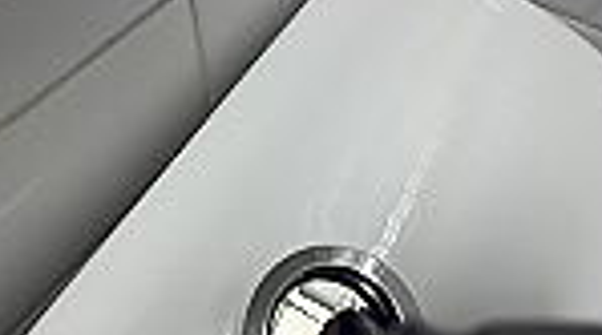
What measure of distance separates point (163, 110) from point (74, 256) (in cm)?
8.6

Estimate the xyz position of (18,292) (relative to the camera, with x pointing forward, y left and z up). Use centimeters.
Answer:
(15.3, 12.6, -5.6)

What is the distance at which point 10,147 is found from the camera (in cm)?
11.5

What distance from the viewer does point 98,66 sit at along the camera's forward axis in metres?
0.131

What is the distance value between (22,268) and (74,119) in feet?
0.237

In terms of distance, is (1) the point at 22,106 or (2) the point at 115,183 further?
(2) the point at 115,183

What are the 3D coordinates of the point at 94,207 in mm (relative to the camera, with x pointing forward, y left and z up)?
(170, 100, -20)

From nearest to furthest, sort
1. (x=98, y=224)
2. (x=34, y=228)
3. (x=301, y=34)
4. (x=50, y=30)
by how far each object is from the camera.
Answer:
(x=50, y=30) → (x=34, y=228) → (x=98, y=224) → (x=301, y=34)

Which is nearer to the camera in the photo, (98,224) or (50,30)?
(50,30)

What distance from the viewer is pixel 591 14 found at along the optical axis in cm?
25.6

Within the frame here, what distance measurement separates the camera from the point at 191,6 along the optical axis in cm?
16.0

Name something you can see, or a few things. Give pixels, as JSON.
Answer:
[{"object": "flush button", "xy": [329, 300]}]

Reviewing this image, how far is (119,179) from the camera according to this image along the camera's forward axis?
0.176 meters

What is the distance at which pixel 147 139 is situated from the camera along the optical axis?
18.0cm

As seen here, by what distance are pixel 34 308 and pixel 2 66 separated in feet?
0.422

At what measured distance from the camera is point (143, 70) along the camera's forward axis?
0.501 ft

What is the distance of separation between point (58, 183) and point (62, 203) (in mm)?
12

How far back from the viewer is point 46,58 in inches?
4.36
